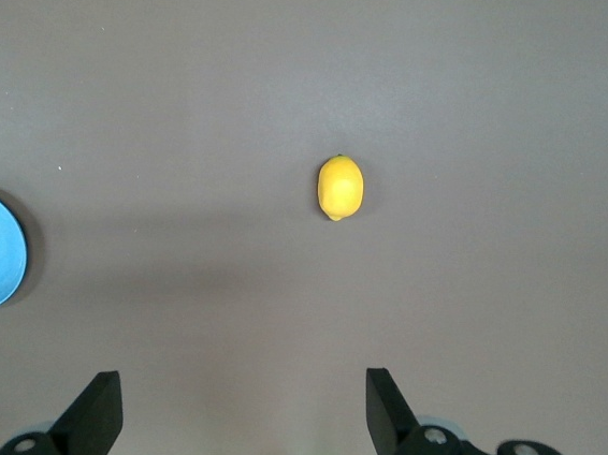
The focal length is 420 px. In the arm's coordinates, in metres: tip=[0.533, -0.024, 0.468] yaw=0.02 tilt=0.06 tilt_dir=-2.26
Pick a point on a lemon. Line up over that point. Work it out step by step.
Lemon: at (341, 180)
Spot straight below the gripper: (272, 217)
Error right in the image ~ 0.092 m
Error up in the image ~ 0.057 m
Image right, in the arm's axes = (cos(yaw), sin(yaw)) = (cos(0.02), sin(0.02)) = (1.000, 0.020)
Image up, in the arm's axes = (-sin(yaw), cos(yaw)) = (-0.020, 1.000)
Move = error right * image right + error up * image up = 0.092 * (1.000, 0.020) + 0.057 * (-0.020, 1.000) = (0.091, 0.059) m
New position = tip + move = (0.533, -0.024) + (0.091, 0.059) = (0.624, 0.035) m
Length of the move = sqrt(0.091**2 + 0.059**2) = 0.108 m
Lined up before moving (within 0.02 m)? 0.108 >= 0.02, so no
